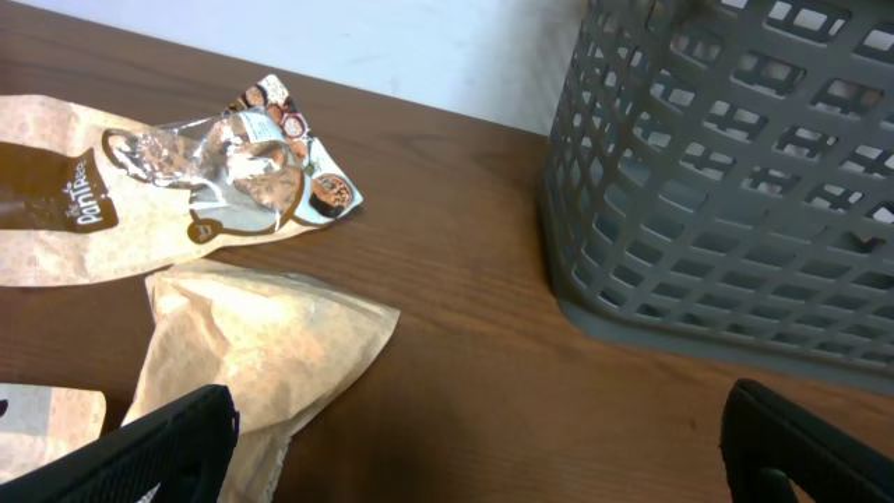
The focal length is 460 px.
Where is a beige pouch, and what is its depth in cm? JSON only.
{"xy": [261, 333], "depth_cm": 25.4}
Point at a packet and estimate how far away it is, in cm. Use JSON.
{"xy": [129, 194], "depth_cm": 32.4}
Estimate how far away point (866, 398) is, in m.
0.371
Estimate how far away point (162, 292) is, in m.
0.239
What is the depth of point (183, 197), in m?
0.335
